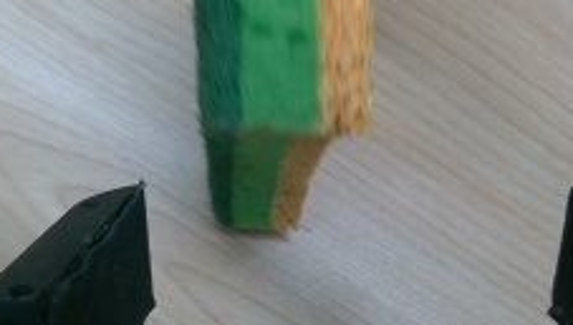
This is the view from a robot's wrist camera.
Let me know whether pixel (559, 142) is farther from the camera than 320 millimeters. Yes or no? no
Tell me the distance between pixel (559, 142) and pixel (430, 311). 79 millimeters
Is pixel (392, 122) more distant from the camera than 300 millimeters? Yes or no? no
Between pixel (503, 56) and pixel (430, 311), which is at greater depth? pixel (503, 56)
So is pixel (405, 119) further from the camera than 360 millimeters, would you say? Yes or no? no
